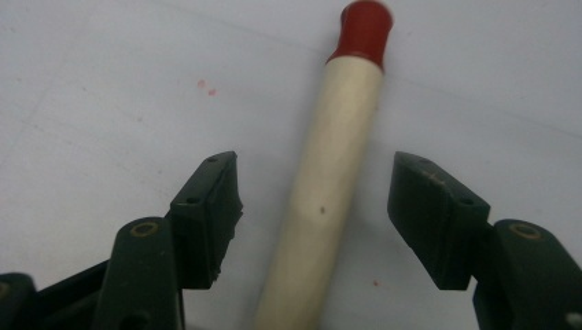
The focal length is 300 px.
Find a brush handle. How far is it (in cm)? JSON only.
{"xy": [330, 171], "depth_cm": 10.9}
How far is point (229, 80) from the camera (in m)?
0.137
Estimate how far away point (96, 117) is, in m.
0.130
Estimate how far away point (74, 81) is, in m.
0.133
